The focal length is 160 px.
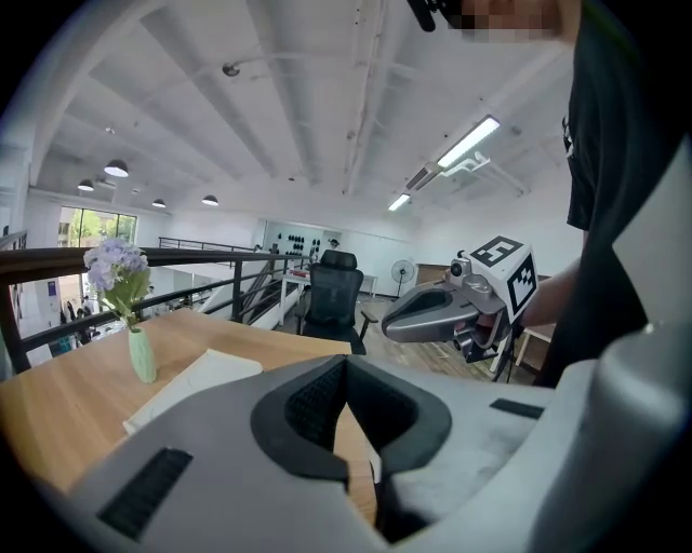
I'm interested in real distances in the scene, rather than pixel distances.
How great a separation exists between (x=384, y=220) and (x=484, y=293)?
5.782 m

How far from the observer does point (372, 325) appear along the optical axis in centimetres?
293.0

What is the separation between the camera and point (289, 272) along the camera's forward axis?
2.387m

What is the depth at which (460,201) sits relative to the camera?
3.637m

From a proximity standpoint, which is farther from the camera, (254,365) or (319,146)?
(319,146)

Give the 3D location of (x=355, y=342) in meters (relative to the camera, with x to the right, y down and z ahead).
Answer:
(0.072, 0.546, 1.305)

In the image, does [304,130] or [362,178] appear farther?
[362,178]

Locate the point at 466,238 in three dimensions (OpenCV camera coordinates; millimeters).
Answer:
(2876, -943, 3366)

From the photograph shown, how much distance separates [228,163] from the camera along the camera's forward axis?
387.4cm

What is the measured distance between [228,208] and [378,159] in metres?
5.274

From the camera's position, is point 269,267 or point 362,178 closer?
point 362,178

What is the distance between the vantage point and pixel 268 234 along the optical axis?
5468 millimetres

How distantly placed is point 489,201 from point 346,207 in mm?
4115

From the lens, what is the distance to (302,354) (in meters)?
0.510

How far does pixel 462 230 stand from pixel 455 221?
0.406 metres

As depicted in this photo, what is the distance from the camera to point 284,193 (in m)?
5.066

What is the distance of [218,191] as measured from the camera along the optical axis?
4.778 m

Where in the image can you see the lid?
[199, 378]
